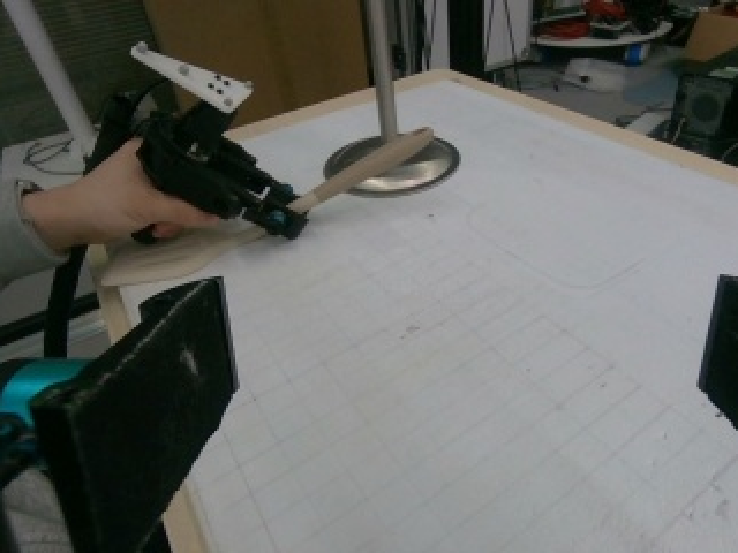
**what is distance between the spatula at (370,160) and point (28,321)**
55.5 in.

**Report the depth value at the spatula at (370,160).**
17.6 in.

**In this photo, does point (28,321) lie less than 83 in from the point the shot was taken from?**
Yes.

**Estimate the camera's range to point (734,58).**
58.5 in.

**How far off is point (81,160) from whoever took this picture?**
90.6 in.

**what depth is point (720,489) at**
8.7 in.

